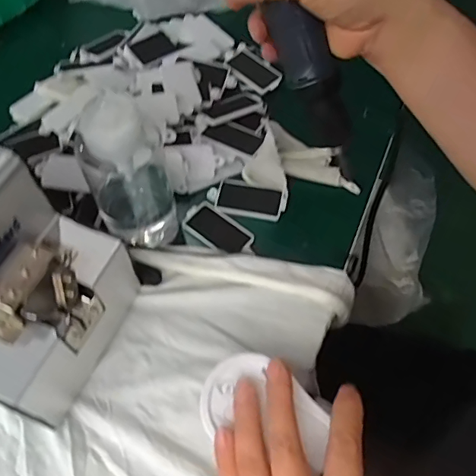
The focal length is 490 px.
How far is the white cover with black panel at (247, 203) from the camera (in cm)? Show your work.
Edge pixels: (207, 192), (286, 205)
Real size ≈ 7.4 cm
Size in pixels = √((286 − 207)² + (205 − 192)²) = 80 px
Depth = focal length × real size ÷ size in pixels = 490 × 7.4 ÷ 80 = 45.3 cm
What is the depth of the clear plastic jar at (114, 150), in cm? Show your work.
Edge pixels: (93, 98), (155, 248)
Real size ≈ 12.4 cm
Size in pixels = √((155 − 93)² + (248 − 98)²) = 162 px
Depth = focal length × real size ÷ size in pixels = 490 × 12.4 ÷ 162 = 37.5 cm
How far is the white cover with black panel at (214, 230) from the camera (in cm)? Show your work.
Edge pixels: (183, 219), (252, 251)
Real size ≈ 6.8 cm
Size in pixels = √((252 − 183)² + (251 − 219)²) = 76 px
Depth = focal length × real size ÷ size in pixels = 490 × 6.8 ÷ 76 = 43.8 cm
